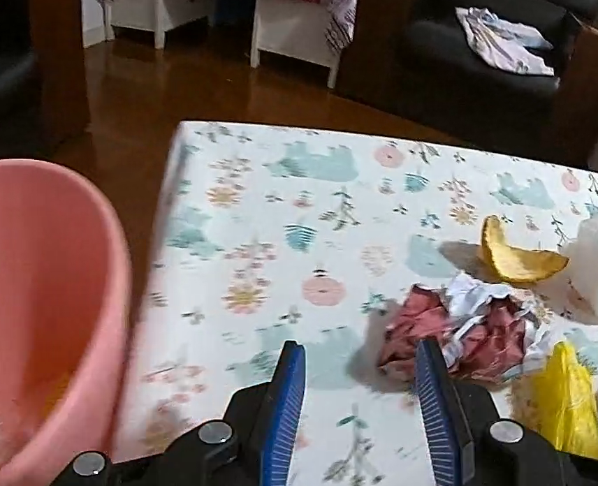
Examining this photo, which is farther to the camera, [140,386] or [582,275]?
[582,275]

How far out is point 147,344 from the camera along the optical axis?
0.636 feet

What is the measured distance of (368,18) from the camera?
4.214 ft

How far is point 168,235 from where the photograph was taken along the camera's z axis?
247 millimetres

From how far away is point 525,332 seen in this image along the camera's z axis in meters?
0.174

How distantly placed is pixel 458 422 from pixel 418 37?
4.607ft

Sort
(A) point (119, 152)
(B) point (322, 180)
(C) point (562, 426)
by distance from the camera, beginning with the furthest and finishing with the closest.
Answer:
(A) point (119, 152) > (B) point (322, 180) > (C) point (562, 426)

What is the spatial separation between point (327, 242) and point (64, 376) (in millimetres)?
290

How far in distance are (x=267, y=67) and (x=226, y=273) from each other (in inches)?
64.86

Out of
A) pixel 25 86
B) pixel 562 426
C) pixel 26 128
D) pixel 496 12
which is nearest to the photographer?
pixel 562 426

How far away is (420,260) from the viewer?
10.48 inches

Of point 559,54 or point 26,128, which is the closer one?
point 26,128

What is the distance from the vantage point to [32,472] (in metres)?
0.119

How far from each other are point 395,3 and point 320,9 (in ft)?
1.005

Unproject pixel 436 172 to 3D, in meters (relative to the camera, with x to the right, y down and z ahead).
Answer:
(0.111, -0.058, 0.332)

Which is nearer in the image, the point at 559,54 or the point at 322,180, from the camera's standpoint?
the point at 322,180

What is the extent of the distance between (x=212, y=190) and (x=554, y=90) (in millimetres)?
1250

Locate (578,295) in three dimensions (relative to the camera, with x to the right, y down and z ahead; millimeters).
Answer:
(193, 38, 253)

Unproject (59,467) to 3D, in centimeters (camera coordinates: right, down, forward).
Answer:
(-9.8, 8.7, 13.4)

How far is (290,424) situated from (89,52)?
2176 mm

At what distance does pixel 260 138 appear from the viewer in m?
0.328

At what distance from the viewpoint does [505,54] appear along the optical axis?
1139 mm

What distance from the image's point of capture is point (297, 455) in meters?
0.171
